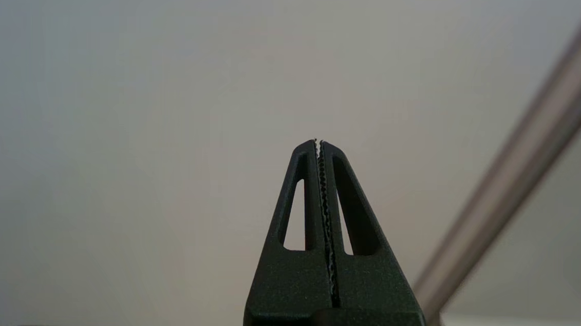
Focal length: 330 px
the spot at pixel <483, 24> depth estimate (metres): 0.357
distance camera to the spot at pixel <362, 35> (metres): 0.349
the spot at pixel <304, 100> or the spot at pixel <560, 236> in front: spot at pixel <304, 100>
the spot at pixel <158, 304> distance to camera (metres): 0.528
